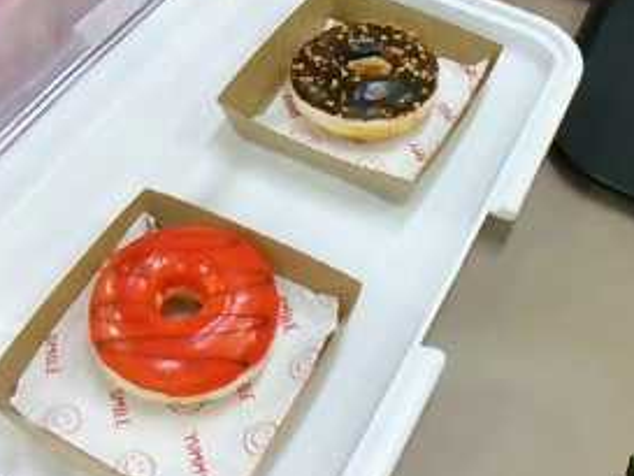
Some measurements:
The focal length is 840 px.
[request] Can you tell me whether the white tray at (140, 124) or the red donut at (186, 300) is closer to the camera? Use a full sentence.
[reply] Of the white tray at (140, 124) and the red donut at (186, 300), the lower depth value goes to the red donut.
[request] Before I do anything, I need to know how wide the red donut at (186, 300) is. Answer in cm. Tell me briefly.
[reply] The true width of the red donut at (186, 300) is 9.1cm.
